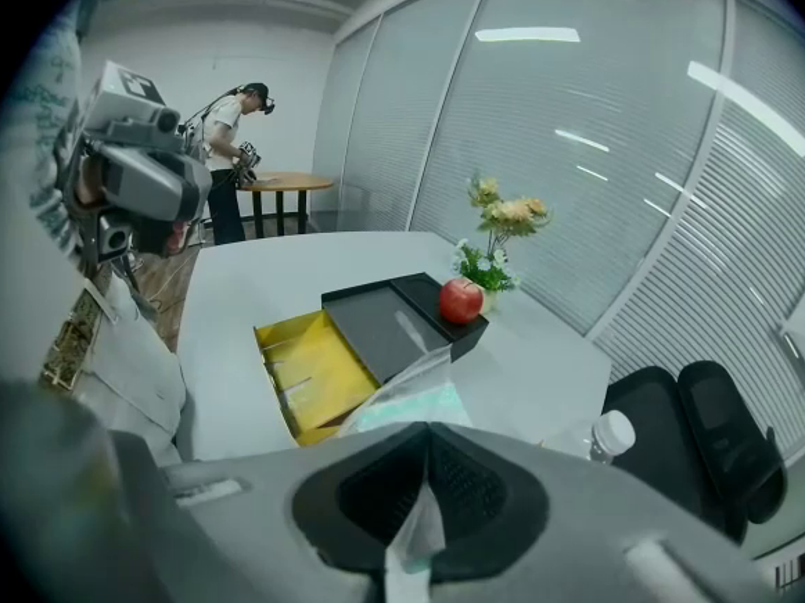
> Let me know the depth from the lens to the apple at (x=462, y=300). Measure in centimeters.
34.3 centimeters
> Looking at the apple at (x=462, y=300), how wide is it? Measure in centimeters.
7.8 centimeters
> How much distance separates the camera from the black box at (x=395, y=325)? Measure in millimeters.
356 millimeters
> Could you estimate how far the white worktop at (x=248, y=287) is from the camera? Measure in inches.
15.6 inches
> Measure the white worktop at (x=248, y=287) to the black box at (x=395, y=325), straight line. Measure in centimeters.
37.3 centimeters
